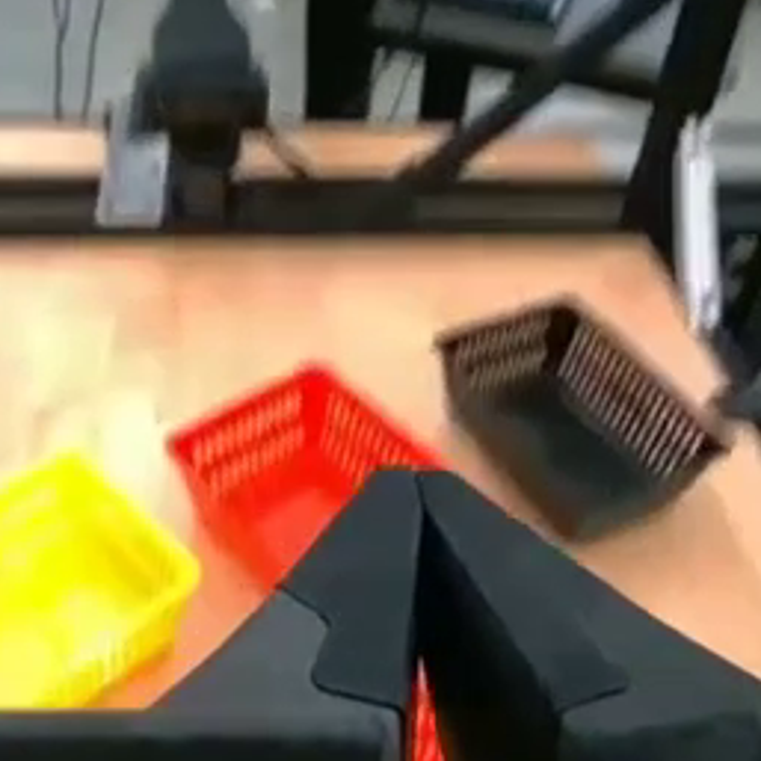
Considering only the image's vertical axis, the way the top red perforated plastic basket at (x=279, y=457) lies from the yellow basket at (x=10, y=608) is up.
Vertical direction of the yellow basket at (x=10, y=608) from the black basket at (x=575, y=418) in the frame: down
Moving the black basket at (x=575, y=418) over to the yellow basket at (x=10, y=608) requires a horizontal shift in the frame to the left.
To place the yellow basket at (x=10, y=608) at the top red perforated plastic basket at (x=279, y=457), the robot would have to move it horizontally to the right in the image.
